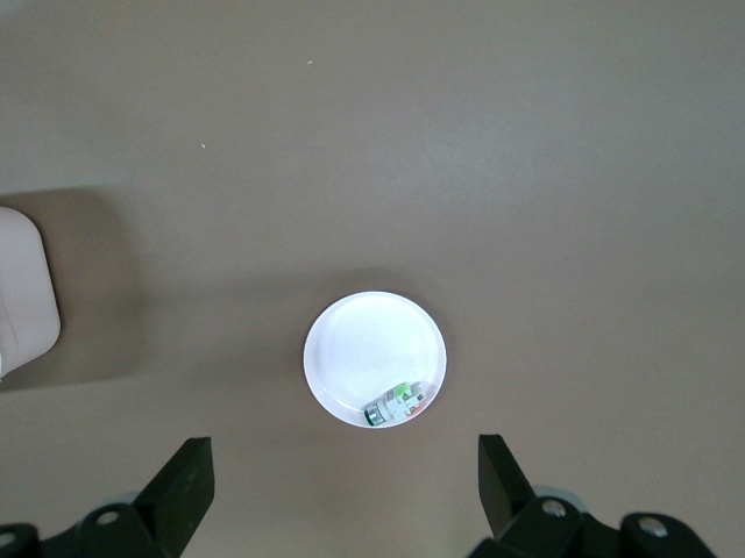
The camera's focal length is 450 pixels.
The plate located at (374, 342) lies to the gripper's right.
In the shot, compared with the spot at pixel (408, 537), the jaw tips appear higher.
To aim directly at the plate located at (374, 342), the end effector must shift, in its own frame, down.
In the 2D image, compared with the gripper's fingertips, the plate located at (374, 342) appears higher.
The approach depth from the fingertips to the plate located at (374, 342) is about 42.5 cm.
